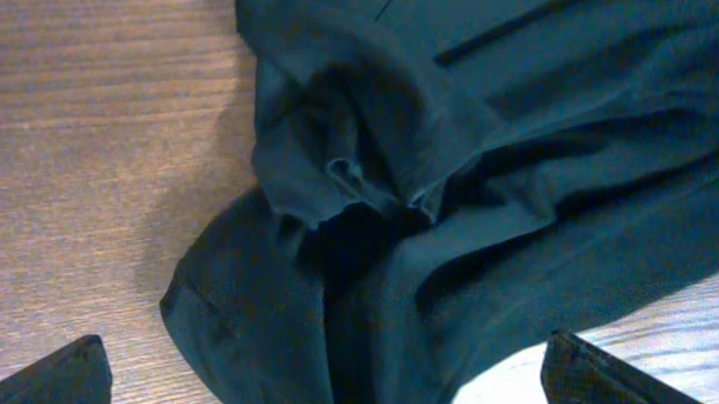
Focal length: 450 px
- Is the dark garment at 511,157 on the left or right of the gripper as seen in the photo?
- right
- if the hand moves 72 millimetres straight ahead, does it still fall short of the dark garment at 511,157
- yep
